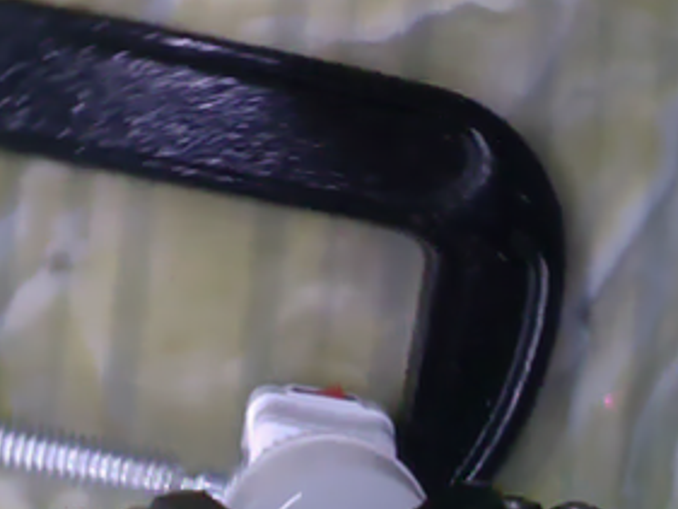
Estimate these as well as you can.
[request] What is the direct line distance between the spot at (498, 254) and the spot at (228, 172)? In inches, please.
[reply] 3.2 inches
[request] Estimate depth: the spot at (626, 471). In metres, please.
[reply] 0.337 metres
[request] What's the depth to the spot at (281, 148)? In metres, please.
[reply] 0.310 metres
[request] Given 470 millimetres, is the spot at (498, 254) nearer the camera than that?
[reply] yes
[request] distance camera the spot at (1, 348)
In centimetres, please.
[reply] 32.0 centimetres
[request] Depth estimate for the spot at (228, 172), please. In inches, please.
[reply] 12.2 inches
